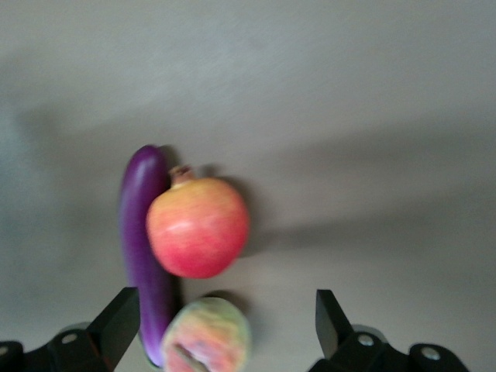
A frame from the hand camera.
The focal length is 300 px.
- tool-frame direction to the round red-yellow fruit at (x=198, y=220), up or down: up
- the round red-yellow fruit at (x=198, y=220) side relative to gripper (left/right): left
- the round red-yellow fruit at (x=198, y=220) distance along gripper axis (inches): 1.7
